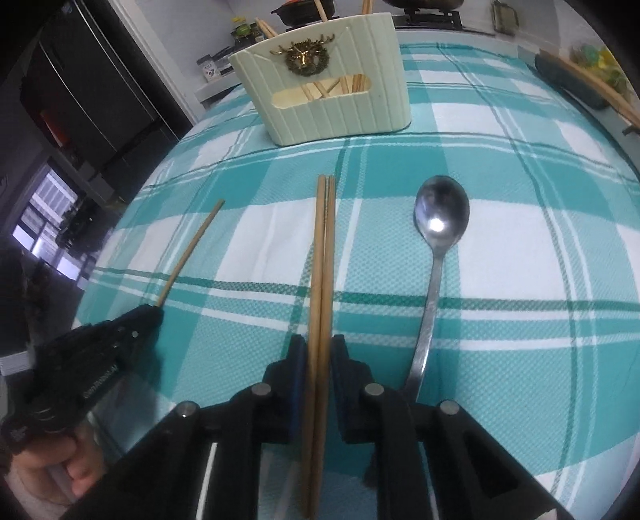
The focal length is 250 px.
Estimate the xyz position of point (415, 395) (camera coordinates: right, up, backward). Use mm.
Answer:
(47, -56, -99)

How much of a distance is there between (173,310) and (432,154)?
0.254 m

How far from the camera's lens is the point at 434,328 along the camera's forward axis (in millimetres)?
112

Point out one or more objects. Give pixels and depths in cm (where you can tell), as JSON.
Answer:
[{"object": "metal spoon", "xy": [438, 228], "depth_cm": 12.7}, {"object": "dark fridge", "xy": [80, 92]}, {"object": "cream utensil holder", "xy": [324, 95], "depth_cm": 18.1}]

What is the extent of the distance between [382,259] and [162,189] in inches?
14.14

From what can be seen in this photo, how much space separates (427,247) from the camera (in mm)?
136

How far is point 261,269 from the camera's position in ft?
0.544

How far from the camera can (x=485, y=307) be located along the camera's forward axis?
107mm

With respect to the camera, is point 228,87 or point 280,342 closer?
point 280,342

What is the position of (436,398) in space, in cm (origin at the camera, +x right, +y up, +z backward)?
(5.7, -5.7, -9.6)

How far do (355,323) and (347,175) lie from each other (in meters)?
0.123

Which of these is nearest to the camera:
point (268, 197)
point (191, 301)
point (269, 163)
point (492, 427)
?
point (492, 427)

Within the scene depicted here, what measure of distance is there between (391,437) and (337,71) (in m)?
0.241

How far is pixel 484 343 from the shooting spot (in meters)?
0.099

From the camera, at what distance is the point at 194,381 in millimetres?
140

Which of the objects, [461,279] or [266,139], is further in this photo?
[266,139]

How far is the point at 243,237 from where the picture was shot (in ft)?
0.621

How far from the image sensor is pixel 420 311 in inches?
4.69
